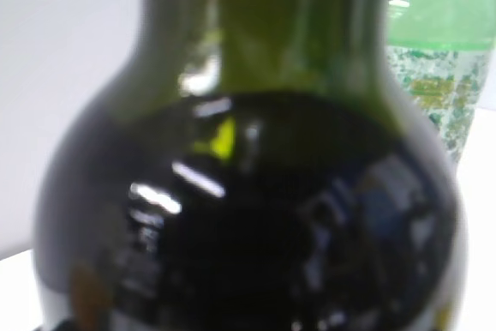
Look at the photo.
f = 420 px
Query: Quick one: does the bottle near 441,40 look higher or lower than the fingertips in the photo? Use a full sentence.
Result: The bottle near 441,40 is higher in the photo.
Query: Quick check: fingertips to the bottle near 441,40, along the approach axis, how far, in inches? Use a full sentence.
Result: The approach depth from the fingertips to the bottle near 441,40 is about 2.2 in.
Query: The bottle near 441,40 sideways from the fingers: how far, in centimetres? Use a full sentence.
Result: The left/right displacement of the bottle near 441,40 relative to the tool tip is 7.3 cm right.
